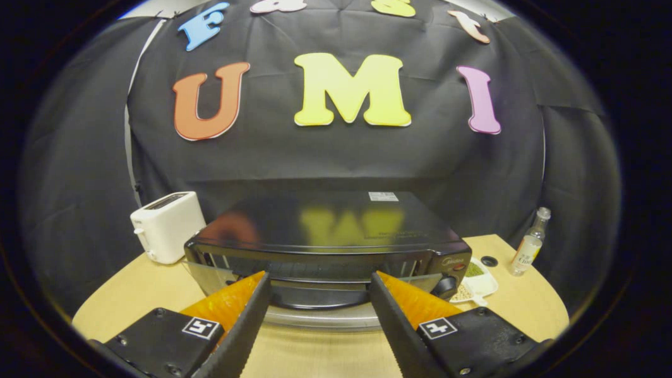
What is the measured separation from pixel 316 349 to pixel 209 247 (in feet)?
0.767

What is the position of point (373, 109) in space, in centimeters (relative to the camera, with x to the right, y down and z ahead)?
(11.8, -27.9, 57.2)

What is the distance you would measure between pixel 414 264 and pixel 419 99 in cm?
59.4

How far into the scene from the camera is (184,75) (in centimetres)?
49.6

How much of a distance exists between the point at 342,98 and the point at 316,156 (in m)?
0.225

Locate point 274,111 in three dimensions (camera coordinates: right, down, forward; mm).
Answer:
(-186, -279, 568)

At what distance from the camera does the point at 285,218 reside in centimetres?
27.0

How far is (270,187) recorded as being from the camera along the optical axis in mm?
603

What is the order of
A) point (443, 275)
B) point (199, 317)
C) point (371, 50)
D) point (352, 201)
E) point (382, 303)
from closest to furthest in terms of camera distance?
point (199, 317) → point (382, 303) → point (443, 275) → point (352, 201) → point (371, 50)

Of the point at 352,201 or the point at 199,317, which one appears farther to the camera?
the point at 352,201

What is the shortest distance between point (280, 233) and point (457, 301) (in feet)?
1.181

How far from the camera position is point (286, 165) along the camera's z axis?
596mm

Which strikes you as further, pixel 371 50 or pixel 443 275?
pixel 371 50

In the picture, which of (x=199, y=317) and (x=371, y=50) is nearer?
(x=199, y=317)

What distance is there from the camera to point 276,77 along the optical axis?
547 millimetres

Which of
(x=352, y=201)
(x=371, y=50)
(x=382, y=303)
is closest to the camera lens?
(x=382, y=303)

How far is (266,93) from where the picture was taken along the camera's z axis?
1.821 ft

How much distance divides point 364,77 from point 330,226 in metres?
0.568

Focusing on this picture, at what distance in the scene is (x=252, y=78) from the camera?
540 mm

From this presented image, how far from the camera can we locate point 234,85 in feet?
1.768

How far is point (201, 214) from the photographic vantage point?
1.744ft

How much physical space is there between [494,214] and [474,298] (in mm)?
529

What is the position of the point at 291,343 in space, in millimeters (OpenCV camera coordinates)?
(-63, 271, 215)
